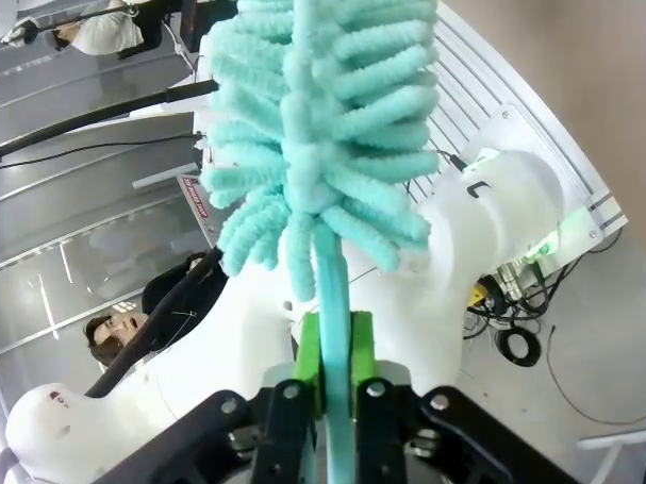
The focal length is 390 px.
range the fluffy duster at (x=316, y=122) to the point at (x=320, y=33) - 2.6 cm
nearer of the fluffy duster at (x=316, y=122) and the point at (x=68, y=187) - The fluffy duster at (x=316, y=122)
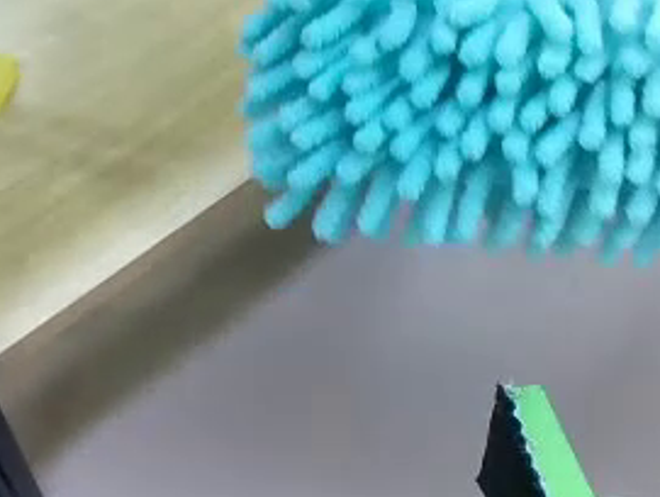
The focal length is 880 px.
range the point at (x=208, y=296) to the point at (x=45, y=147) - 17.8 cm
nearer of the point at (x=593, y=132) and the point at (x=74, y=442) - The point at (x=593, y=132)
